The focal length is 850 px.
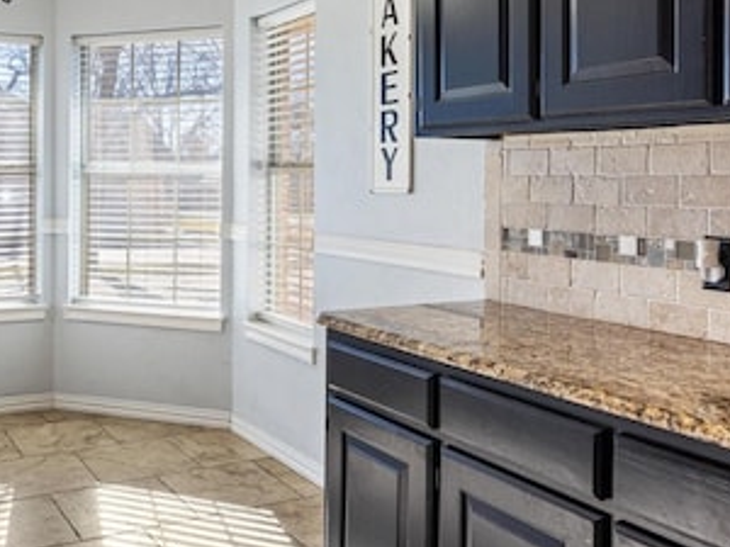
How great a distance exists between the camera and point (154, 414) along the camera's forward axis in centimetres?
485

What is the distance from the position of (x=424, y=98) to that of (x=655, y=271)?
31.3 inches

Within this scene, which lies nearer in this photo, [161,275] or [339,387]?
[339,387]

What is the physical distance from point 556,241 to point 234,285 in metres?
2.35

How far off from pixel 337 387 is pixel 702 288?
3.21 ft

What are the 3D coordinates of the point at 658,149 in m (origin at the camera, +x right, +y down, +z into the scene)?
(0.75, -0.34, 2.37)

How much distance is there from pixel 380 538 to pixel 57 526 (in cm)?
165

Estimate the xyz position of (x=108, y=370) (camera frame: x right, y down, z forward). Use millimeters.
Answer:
(-1521, 579, 4912)

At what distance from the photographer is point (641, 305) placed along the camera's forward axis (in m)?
2.45

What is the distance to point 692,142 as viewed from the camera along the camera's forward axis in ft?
7.51

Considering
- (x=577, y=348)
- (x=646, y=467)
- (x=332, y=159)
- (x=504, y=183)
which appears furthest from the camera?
(x=332, y=159)

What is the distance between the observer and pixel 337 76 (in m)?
3.71

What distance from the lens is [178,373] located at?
4.79 meters

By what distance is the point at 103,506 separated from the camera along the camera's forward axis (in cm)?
358

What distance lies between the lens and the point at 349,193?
3692mm

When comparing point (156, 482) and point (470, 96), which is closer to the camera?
point (470, 96)

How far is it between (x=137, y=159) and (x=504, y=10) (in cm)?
299

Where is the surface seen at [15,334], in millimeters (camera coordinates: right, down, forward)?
(-2078, 372, 4840)

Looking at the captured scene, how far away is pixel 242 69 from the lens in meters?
4.42

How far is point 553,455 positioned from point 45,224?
383 cm

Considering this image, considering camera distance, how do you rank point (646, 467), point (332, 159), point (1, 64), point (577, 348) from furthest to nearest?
point (1, 64) → point (332, 159) → point (577, 348) → point (646, 467)

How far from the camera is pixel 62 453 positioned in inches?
165

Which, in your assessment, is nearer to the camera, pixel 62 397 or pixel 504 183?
pixel 504 183
